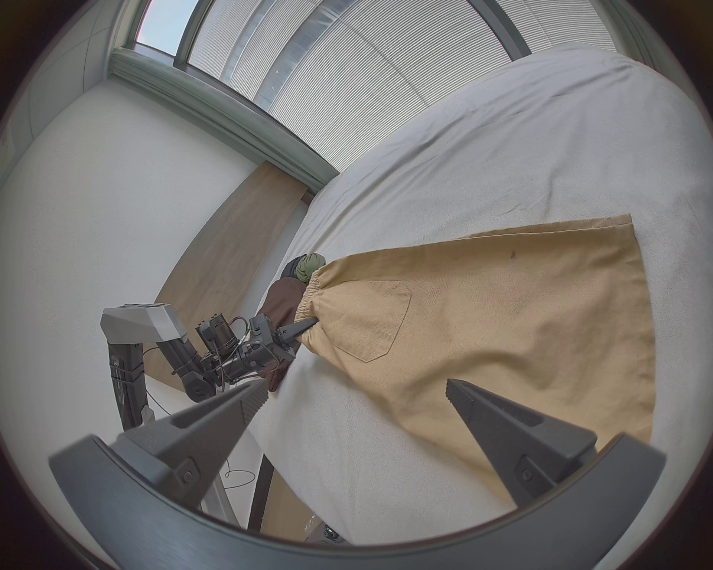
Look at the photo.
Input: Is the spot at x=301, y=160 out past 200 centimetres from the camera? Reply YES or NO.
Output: NO
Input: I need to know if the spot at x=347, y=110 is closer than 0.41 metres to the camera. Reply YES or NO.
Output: NO
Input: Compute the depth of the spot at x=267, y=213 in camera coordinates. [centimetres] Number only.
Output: 112.7
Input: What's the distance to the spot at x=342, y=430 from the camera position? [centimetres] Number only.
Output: 23.9
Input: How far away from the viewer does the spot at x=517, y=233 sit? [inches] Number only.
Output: 6.6
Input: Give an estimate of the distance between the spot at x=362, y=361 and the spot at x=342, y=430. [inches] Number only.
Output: 4.5
